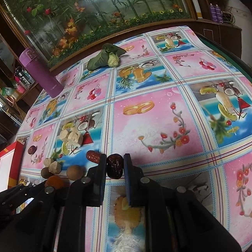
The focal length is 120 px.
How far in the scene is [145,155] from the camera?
14.9 centimetres

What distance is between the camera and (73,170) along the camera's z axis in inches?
5.90

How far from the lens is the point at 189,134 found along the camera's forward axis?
0.467ft

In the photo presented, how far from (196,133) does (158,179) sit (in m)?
0.078

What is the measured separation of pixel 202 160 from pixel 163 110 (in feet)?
0.313

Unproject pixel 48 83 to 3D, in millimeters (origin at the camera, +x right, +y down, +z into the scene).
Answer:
(-278, -156, 346)

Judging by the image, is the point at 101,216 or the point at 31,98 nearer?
the point at 101,216

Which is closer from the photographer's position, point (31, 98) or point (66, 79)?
point (66, 79)

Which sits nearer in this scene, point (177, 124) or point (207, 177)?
point (207, 177)

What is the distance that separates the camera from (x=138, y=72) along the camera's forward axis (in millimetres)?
272

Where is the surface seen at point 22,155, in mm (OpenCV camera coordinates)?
(-328, 93, 263)

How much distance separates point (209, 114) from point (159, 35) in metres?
0.364

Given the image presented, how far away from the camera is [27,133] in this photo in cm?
32.9

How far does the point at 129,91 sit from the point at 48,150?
0.720 feet

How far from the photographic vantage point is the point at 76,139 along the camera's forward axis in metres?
0.182

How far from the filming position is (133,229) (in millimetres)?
96

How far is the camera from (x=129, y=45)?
36.5 centimetres
